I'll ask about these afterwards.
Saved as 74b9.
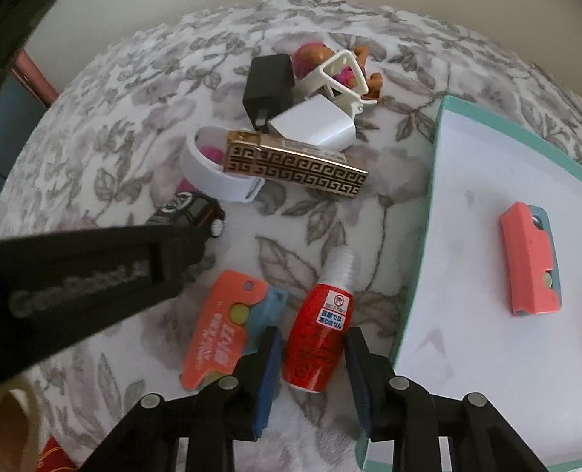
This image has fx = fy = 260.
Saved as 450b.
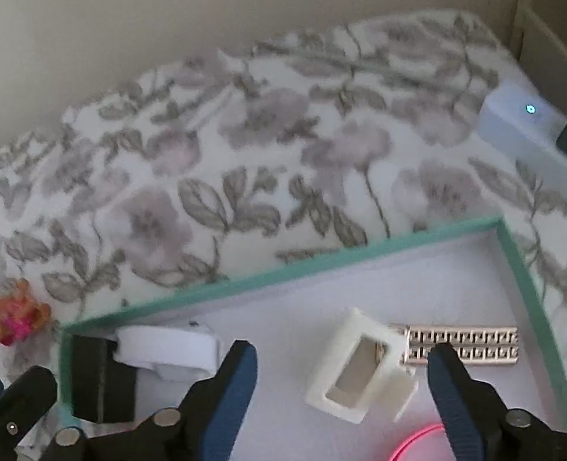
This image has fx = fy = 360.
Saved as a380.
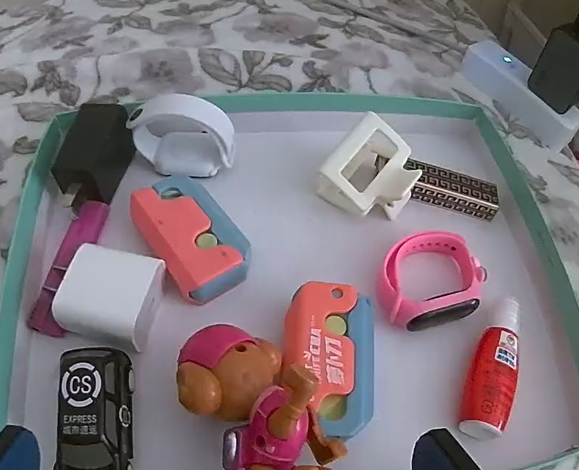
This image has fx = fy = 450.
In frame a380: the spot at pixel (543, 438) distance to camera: 190 millimetres
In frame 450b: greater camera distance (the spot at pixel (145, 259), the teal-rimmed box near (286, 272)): the spot at pixel (145, 259)
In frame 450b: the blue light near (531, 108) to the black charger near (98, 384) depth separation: 35 millimetres
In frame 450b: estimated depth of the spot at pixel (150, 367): 196 millimetres
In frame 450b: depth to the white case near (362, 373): 161 millimetres
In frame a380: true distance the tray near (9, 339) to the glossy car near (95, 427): 66 millimetres
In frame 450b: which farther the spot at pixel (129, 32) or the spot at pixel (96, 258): the spot at pixel (129, 32)
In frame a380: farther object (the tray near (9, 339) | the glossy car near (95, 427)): the tray
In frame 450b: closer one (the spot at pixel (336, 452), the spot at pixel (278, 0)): the spot at pixel (336, 452)
